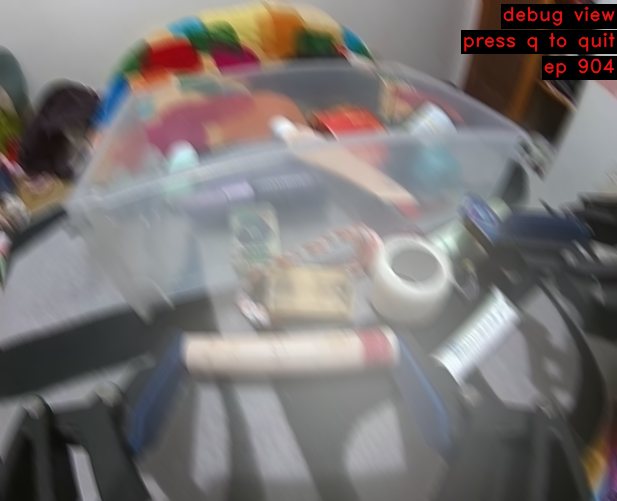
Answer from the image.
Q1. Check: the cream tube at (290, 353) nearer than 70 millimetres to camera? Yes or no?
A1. no

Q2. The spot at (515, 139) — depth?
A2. 143 millimetres

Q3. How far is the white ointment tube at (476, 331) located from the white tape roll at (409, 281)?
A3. 41 millimetres

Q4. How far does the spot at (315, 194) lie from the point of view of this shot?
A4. 122 millimetres

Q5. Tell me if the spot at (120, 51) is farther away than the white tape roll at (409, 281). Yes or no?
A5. yes

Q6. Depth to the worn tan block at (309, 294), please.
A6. 129 millimetres

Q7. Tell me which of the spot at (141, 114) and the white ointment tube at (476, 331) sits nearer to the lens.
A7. the white ointment tube at (476, 331)

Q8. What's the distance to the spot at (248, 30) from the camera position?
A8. 640 millimetres

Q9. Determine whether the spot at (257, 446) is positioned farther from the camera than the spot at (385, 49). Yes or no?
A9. no

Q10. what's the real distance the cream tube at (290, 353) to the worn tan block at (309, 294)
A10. 33 millimetres

